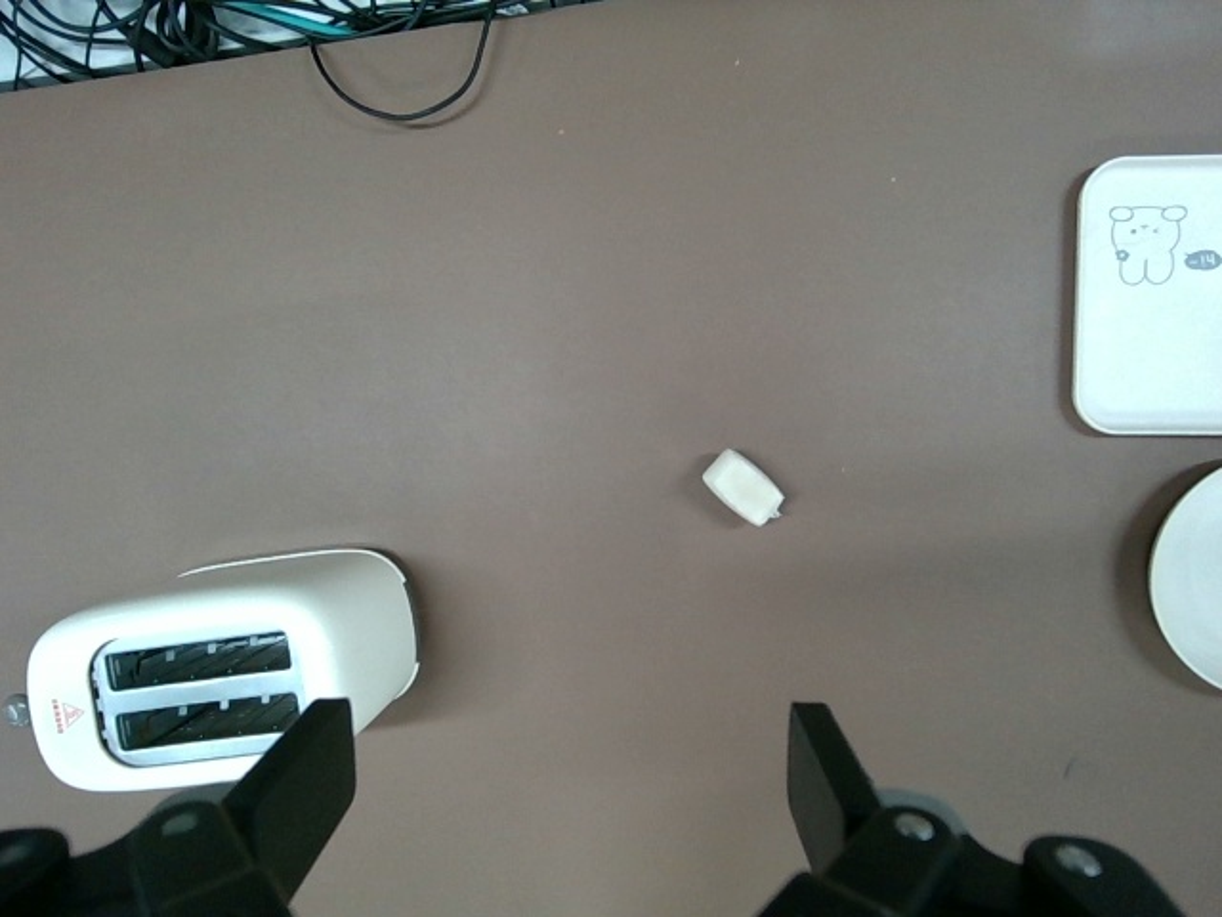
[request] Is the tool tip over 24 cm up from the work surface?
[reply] Yes
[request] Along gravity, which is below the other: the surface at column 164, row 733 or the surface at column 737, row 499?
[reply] It's the surface at column 737, row 499.
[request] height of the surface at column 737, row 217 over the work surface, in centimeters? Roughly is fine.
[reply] Its height is 0 cm.
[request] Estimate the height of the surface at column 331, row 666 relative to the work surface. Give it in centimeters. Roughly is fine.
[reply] Its height is 16 cm.
